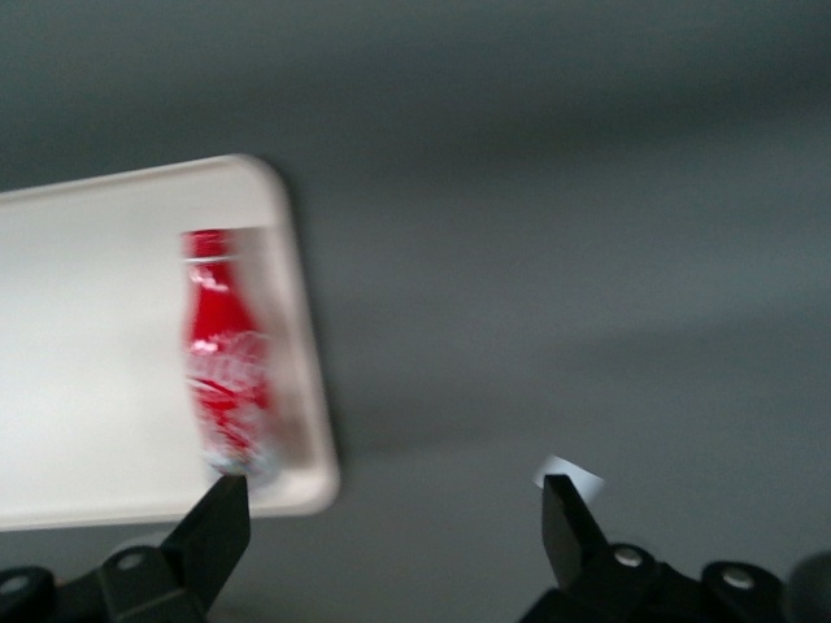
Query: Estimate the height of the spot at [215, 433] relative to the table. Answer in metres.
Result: 0.05 m
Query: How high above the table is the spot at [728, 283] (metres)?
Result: 0.00 m
